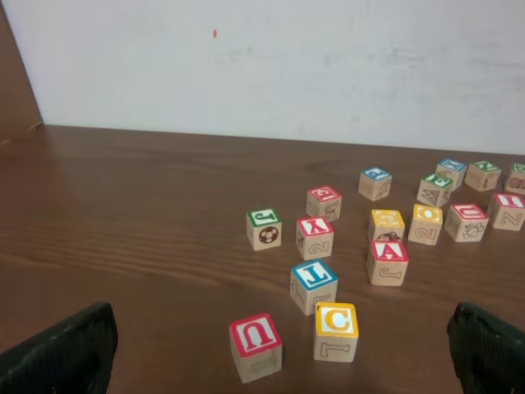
Is the cube at x=313, y=278 on the gripper's right or left side? Answer: right
camera to the cube at x=313, y=278 distance pls Answer: 296 millimeters
i need the depth for the yellow block at x=335, y=322 Answer: 258 millimeters
how much left or right till im lined up with the yellow block at x=335, y=322 Answer: right 41 millimeters
